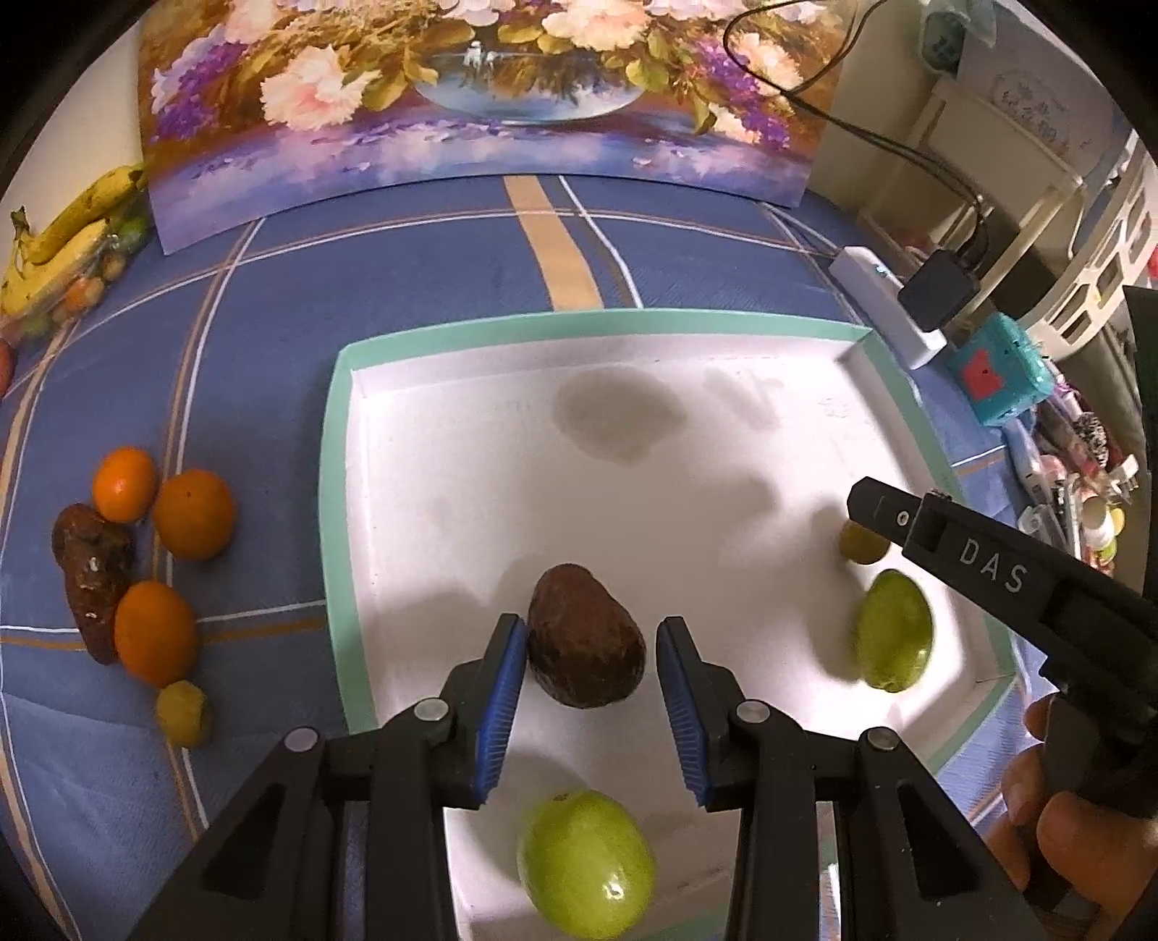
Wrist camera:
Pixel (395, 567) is 0 inches above the tabletop.
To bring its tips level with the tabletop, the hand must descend 1 inch.
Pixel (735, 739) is 3 inches above the tabletop.
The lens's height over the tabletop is 6 inches.
